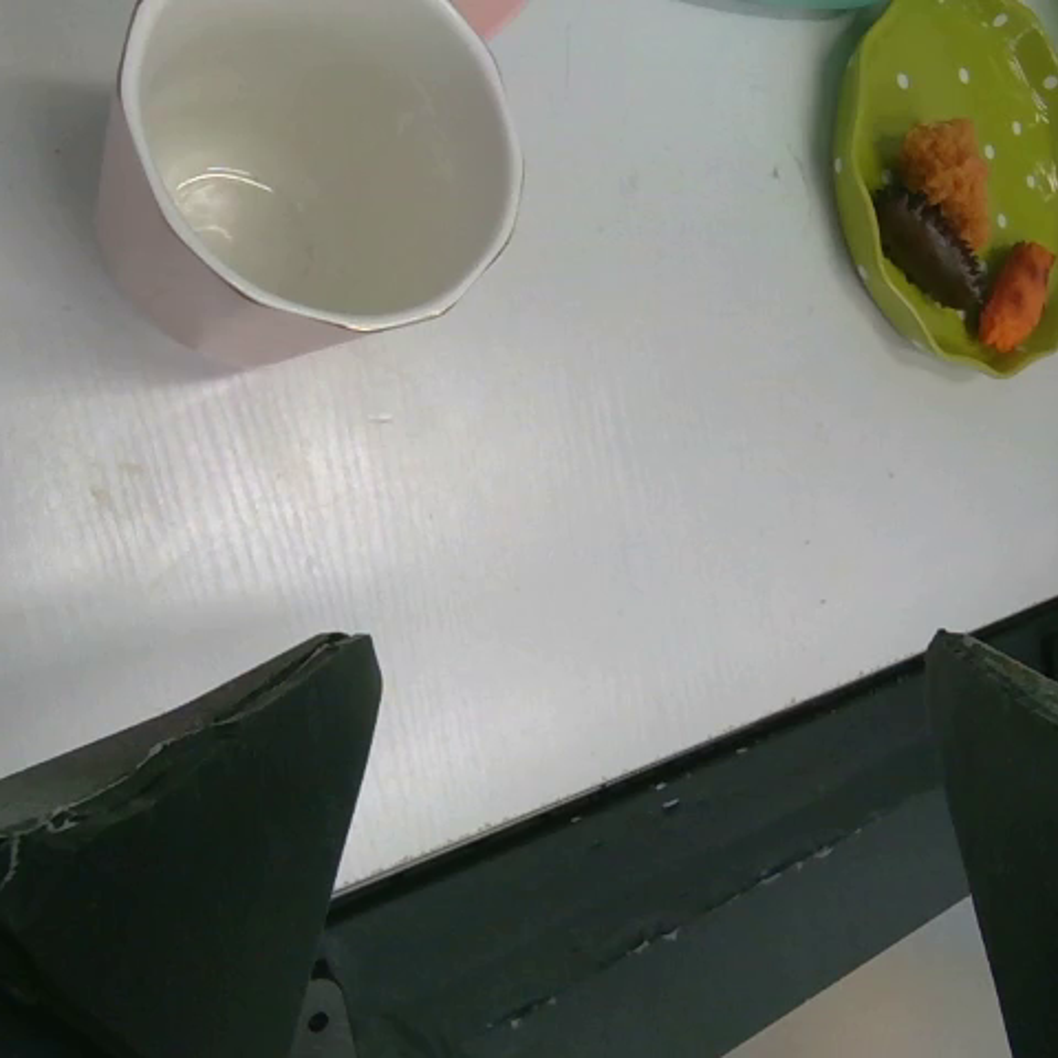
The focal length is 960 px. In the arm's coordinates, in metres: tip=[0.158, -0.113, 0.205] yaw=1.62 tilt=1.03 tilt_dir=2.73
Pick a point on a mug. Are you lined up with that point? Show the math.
Mug: at (309, 175)
Where the gripper would land, going straight down: (294, 595)
Gap right in the image: about -0.005 m
Gap up in the image: about 0.124 m
Image right, in the arm's axes = (cos(yaw), sin(yaw)) = (cos(1.62), sin(1.62)) = (-0.049, 0.999)
Image up, in the arm's axes = (-sin(yaw), cos(yaw)) = (-0.999, -0.049)
Move = gap right * image right + gap up * image up = -0.005 * (-0.049, 0.999) + 0.124 * (-0.999, -0.049) = (-0.124, -0.011) m
Goal = tip + move = (0.158, -0.113) + (-0.124, -0.011) = (0.034, -0.124) m
Distance to move = sqrt((-0.124)^2 + (-0.011)^2) = 0.124 m
Lined up (within 0.02 m)? 0.124 >= 0.02, so no
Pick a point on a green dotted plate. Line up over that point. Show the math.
Green dotted plate: at (951, 60)
Where the gripper would land, going straight down: (294, 595)
Gap right in the image: about 0.308 m
Gap up in the image: about 0.257 m
Image right, in the arm's axes = (cos(yaw), sin(yaw)) = (cos(1.62), sin(1.62)) = (-0.049, 0.999)
Image up, in the arm's axes = (-sin(yaw), cos(yaw)) = (-0.999, -0.049)
Move = gap right * image right + gap up * image up = 0.308 * (-0.049, 0.999) + 0.257 * (-0.999, -0.049) = (-0.272, 0.295) m
Goal = tip + move = (0.158, -0.113) + (-0.272, 0.295) = (-0.114, 0.182) m
Distance to move = sqrt((-0.272)^2 + 0.295^2) = 0.401 m
Lined up to begin with (within 0.02 m)? 0.401 >= 0.02, so no
